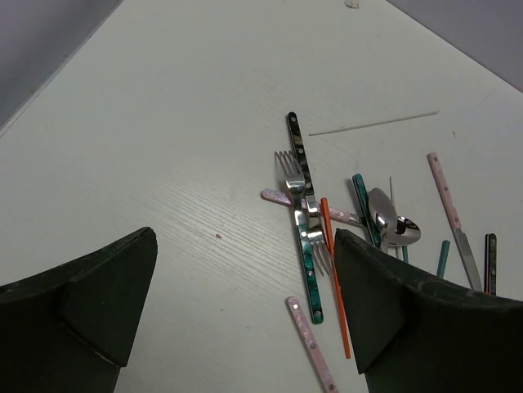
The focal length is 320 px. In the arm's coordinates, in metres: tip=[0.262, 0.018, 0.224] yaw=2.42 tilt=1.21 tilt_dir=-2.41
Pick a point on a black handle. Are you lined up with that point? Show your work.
Black handle: at (296, 139)
Where the gripper would land if lowered straight down: (192, 271)
Offset right in the picture ≈ 0.117 m
Offset up in the picture ≈ 0.165 m
Picture right, in the arm's axes = (cos(yaw), sin(yaw)) = (cos(2.42), sin(2.42)) = (-0.751, 0.661)
Picture up, in the arm's axes = (-sin(yaw), cos(yaw)) = (-0.661, -0.751)
Move = offset right · picture right + offset up · picture up = 0.117 · (-0.751, 0.661) + 0.165 · (-0.661, -0.751) = (-0.197, -0.047) m
New position = tip + move = (0.262, 0.018) + (-0.197, -0.047) = (0.065, -0.029) m
Distance to move = √((-0.197)² + (-0.047)²) = 0.203 m
Lined up (within 0.02 m)? 0.203 ≥ 0.02, so no
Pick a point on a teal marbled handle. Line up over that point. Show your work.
Teal marbled handle: at (308, 271)
Where the gripper would land if lowered straight down: (192, 271)
Offset right in the picture ≈ 0.129 m
Offset up in the picture ≈ 0.003 m
Picture right, in the arm's axes = (cos(yaw), sin(yaw)) = (cos(2.42), sin(2.42)) = (-0.751, 0.661)
Picture up, in the arm's axes = (-sin(yaw), cos(yaw)) = (-0.661, -0.751)
Move = offset right · picture right + offset up · picture up = 0.129 · (-0.751, 0.661) + 0.003 · (-0.661, -0.751) = (-0.099, 0.083) m
New position = tip + move = (0.262, 0.018) + (-0.099, 0.083) = (0.163, 0.101) m
Distance to move = √((-0.099)² + 0.083²) = 0.129 m
Lined up before the move (within 0.02 m)? 0.129 ≥ 0.02, so no
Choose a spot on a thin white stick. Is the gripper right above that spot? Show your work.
Thin white stick: at (372, 124)
Where the gripper would land if lowered straight down: (192, 271)
Offset right in the picture ≈ 0.239 m
Offset up in the picture ≈ 0.211 m
Picture right, in the arm's axes = (cos(yaw), sin(yaw)) = (cos(2.42), sin(2.42)) = (-0.751, 0.661)
Picture up, in the arm's axes = (-sin(yaw), cos(yaw)) = (-0.661, -0.751)
Move = offset right · picture right + offset up · picture up = 0.239 · (-0.751, 0.661) + 0.211 · (-0.661, -0.751) = (-0.319, 0.000) m
New position = tip + move = (0.262, 0.018) + (-0.319, 0.000) = (-0.057, 0.018) m
Distance to move = √((-0.319)² + 0.000²) = 0.319 m
Lined up (within 0.02 m)? 0.319 ≥ 0.02, so no
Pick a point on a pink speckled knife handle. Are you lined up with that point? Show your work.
Pink speckled knife handle: at (441, 184)
Where the gripper would land if lowered straight down: (192, 271)
Offset right in the picture ≈ 0.345 m
Offset up in the picture ≈ 0.129 m
Picture right, in the arm's axes = (cos(yaw), sin(yaw)) = (cos(2.42), sin(2.42)) = (-0.751, 0.661)
Picture up, in the arm's axes = (-sin(yaw), cos(yaw)) = (-0.661, -0.751)
Move = offset right · picture right + offset up · picture up = 0.345 · (-0.751, 0.661) + 0.129 · (-0.661, -0.751) = (-0.344, 0.131) m
New position = tip + move = (0.262, 0.018) + (-0.344, 0.131) = (-0.082, 0.149) m
Distance to move = √((-0.344)² + 0.131²) = 0.368 m
Lined up (within 0.02 m)? 0.368 ≥ 0.02, so no
